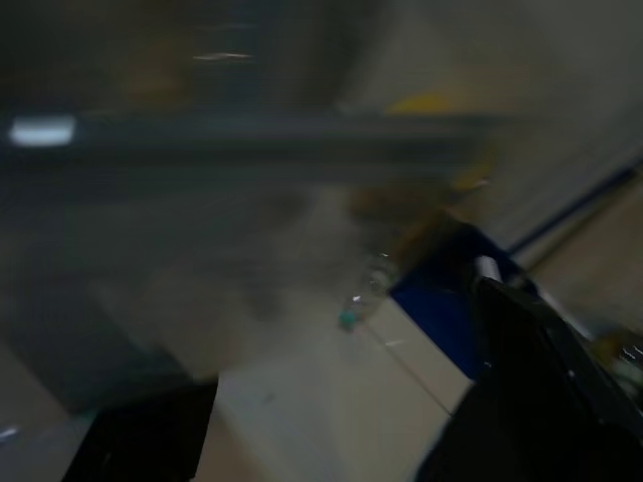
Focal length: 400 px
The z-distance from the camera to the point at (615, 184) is 0.82 meters.
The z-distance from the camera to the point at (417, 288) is 0.94 meters.
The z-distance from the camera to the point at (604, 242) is 0.89 meters.
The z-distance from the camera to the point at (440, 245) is 0.88 meters.
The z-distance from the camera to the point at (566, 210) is 0.86 meters.
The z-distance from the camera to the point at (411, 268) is 0.91 meters.
